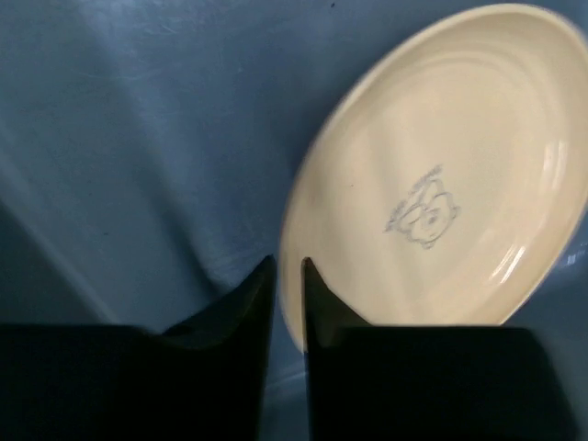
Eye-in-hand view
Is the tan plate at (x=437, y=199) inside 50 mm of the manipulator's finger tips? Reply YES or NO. NO
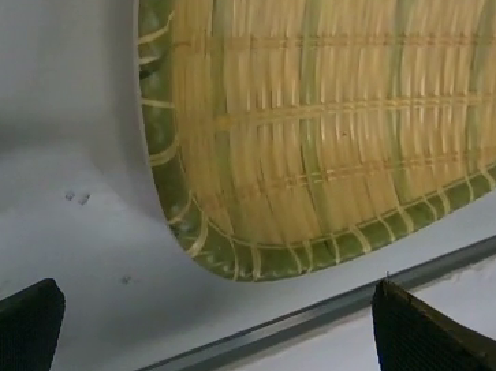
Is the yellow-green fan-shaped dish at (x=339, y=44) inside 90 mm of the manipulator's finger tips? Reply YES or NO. NO
